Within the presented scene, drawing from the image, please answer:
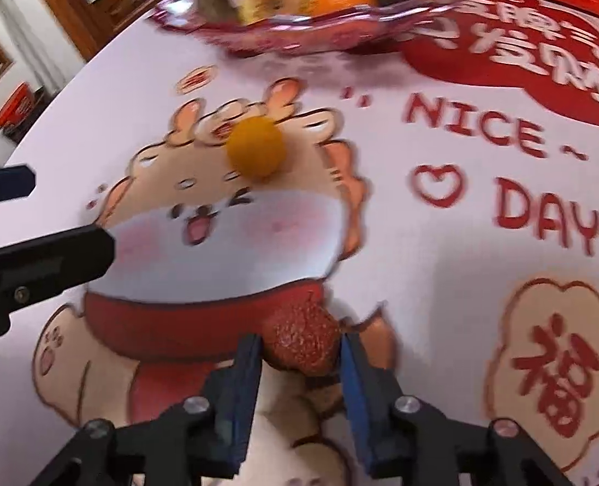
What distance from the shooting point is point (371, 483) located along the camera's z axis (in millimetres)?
104

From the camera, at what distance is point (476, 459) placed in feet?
0.192

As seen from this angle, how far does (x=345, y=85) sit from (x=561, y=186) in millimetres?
152

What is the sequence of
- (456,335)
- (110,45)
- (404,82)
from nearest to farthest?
(456,335) → (404,82) → (110,45)

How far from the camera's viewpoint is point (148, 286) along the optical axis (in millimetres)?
166

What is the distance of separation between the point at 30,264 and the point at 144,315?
0.306ft

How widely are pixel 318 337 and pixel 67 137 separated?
326 mm

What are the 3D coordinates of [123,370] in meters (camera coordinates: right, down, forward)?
(-0.091, 0.065, 0.146)

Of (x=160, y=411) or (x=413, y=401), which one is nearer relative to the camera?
(x=413, y=401)

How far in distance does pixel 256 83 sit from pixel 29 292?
8.34 inches

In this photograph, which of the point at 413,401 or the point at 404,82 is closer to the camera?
the point at 413,401

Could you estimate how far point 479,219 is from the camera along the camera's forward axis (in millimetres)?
146

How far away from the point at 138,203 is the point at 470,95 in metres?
0.228

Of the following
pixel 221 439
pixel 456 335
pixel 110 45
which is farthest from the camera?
pixel 110 45

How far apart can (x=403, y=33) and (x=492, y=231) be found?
194 mm

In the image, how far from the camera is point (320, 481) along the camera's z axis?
0.108m

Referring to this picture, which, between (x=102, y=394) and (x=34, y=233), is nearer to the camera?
(x=102, y=394)

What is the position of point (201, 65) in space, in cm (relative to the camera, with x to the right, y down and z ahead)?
(-8.9, -16.3, 26.4)

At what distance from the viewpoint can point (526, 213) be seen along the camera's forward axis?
0.465 feet

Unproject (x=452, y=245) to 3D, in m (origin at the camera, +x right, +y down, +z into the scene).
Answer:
(0.071, 0.001, 0.143)

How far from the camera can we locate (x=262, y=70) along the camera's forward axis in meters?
0.236

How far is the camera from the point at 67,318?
0.552ft

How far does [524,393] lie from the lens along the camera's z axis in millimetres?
106
